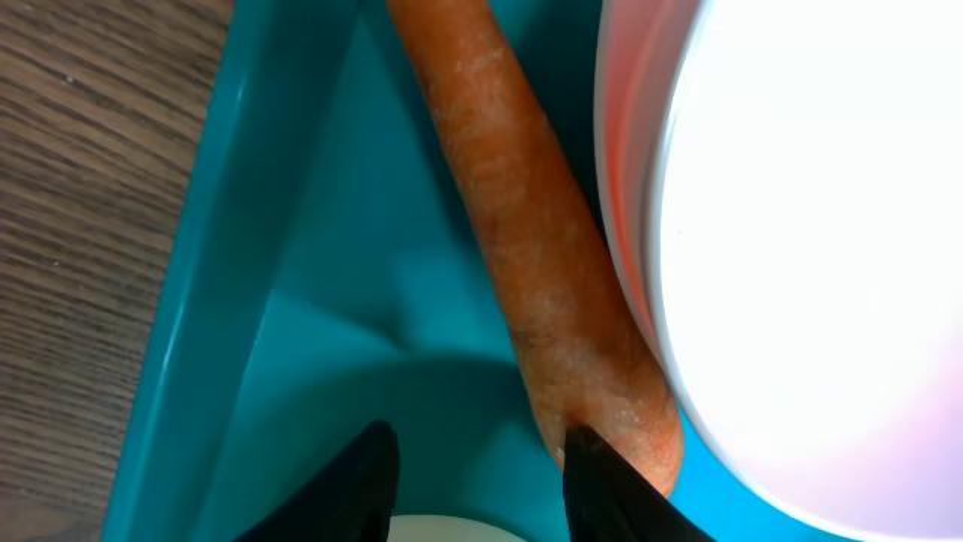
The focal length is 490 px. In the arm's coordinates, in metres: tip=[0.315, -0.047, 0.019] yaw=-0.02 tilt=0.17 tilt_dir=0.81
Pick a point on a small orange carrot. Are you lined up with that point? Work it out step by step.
Small orange carrot: pixel (596, 384)
Going straight down, the gripper lands at: (467, 379)
Offset right in the image: about 0.023 m
Offset up in the image: about 0.012 m
Image right, in the arm's axes = (cos(yaw), sin(yaw)) = (cos(-0.02), sin(-0.02)) = (1.000, -0.020)
Image up, in the arm's axes = (-sin(yaw), cos(yaw)) = (0.020, 1.000)
Move = offset right * image right + offset up * image up = 0.023 * (1.000, -0.020) + 0.012 * (0.020, 1.000) = (0.023, 0.012) m
Target = tip + move = (0.315, -0.047) + (0.023, 0.012) = (0.338, -0.035) m
Length of the move = sqrt(0.023^2 + 0.012^2) = 0.026 m
Lined up (within 0.02 m)? 0.026 >= 0.02, so no
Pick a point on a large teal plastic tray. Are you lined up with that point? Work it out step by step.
Large teal plastic tray: pixel (328, 328)
Going straight down, the gripper lands at: (467, 379)
Offset right in the image: about -0.031 m
Offset up in the image: about 0.014 m
Image right, in the arm's axes = (cos(yaw), sin(yaw)) = (cos(-0.02), sin(-0.02)) = (1.000, -0.020)
Image up, in the arm's axes = (-sin(yaw), cos(yaw)) = (0.020, 1.000)
Move = offset right * image right + offset up * image up = -0.031 * (1.000, -0.020) + 0.014 * (0.020, 1.000) = (-0.031, 0.015) m
Target = tip + move = (0.315, -0.047) + (-0.031, 0.015) = (0.284, -0.032) m
Length of the move = sqrt((-0.031)^2 + 0.015^2) = 0.034 m
Lined up (within 0.02 m)? 0.034 >= 0.02, so no
